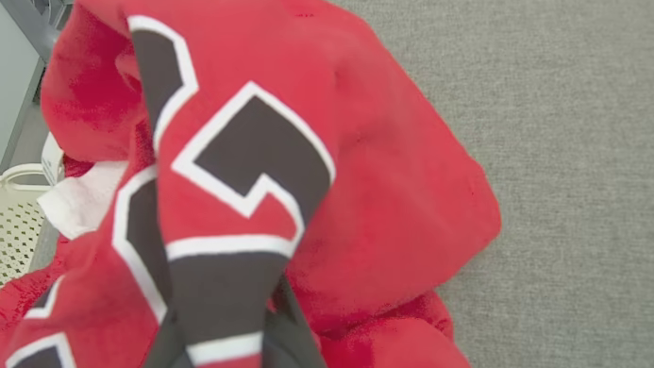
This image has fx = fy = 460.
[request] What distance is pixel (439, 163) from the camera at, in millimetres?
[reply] Measured from the camera, pixel (439, 163) is 174 mm away.
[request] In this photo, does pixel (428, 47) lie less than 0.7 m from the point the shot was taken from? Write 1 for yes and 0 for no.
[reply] 1
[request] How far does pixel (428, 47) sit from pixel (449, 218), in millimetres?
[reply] The distance of pixel (449, 218) from pixel (428, 47) is about 133 mm.
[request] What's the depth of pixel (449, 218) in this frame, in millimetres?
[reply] The depth of pixel (449, 218) is 168 mm.
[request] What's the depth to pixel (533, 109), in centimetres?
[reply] From the viewpoint of this photo, pixel (533, 109) is 24.7 cm away.
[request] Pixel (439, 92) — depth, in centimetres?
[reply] The estimated depth of pixel (439, 92) from the camera is 25.3 cm.
